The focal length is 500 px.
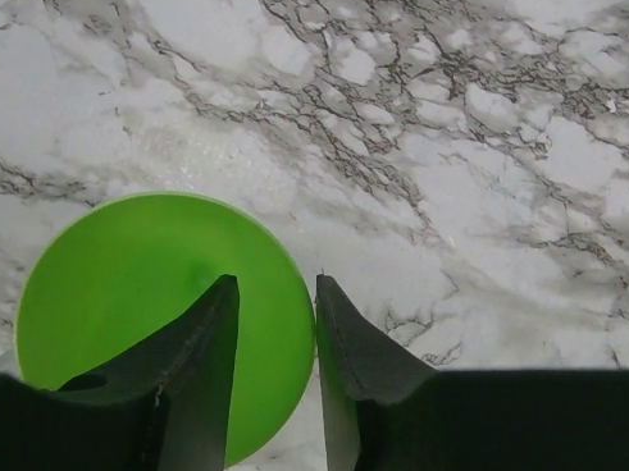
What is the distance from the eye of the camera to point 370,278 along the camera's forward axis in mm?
317

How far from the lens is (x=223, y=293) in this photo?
12.5cm

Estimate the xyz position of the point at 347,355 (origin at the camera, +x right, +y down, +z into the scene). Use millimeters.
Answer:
(6, 21, 88)

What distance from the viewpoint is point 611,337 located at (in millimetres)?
341

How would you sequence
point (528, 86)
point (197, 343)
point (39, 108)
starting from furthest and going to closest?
point (528, 86) → point (39, 108) → point (197, 343)

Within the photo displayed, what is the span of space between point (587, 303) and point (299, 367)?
0.249 metres

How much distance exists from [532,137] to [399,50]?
10.3cm

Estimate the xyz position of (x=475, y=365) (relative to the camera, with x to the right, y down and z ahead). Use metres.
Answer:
(0.105, 0.084, 0.330)

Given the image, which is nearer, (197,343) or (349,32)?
(197,343)

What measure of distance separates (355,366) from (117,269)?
0.135 meters

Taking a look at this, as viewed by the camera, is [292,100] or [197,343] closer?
[197,343]

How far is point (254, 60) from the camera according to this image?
0.985 feet

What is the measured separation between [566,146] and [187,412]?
323 mm

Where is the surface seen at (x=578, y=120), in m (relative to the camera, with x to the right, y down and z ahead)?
(0.173, -0.075, 0.330)

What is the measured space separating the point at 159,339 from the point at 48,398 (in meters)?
0.055

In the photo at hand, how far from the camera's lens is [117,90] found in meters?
0.291

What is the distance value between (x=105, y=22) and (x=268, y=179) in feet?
0.437

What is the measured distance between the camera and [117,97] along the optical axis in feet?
0.955

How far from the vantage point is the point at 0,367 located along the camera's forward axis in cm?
29.2

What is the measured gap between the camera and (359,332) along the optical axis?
0.099 metres

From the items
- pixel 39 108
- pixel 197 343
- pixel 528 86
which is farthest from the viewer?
pixel 528 86

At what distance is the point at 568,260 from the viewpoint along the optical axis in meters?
0.334

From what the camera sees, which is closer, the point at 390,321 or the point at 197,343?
the point at 197,343
